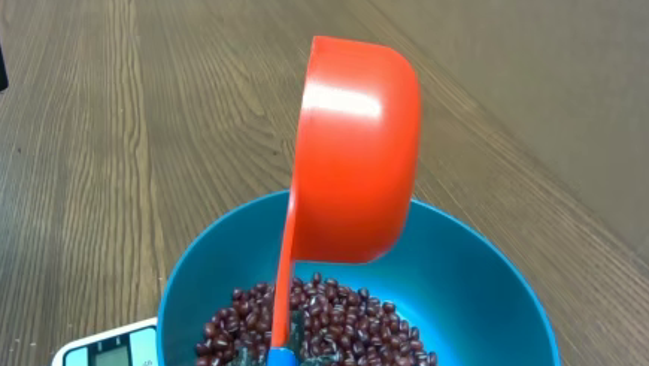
the surface at (497,97)–the surface at (599,91) distance: 13.1 centimeters
distance to the surface at (497,97) minus distance to the surface at (91,296): 24.4 centimeters
the surface at (405,24) distance to camera: 73.3 centimeters
more distant of the surface at (49,124) / the surface at (396,275): the surface at (49,124)
distance camera to the surface at (178,208): 39.4 centimeters
3D dist the surface at (49,124) to the surface at (178,208): 18.7 centimeters
straight-line distance the surface at (405,24) to the surface at (396,275): 53.6 centimeters
